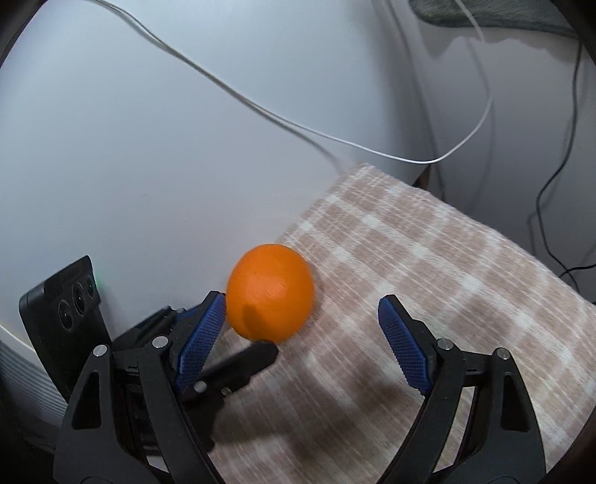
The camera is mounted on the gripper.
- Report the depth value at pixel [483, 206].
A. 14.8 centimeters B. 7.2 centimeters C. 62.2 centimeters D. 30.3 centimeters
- D.
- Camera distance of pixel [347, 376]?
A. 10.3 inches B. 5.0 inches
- B.
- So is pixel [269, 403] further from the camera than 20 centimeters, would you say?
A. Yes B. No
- B.
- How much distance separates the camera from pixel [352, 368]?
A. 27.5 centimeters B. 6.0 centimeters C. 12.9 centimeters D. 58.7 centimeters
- C.
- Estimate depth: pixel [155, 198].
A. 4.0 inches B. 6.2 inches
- B.
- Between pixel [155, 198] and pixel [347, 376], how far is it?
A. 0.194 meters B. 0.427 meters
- A.
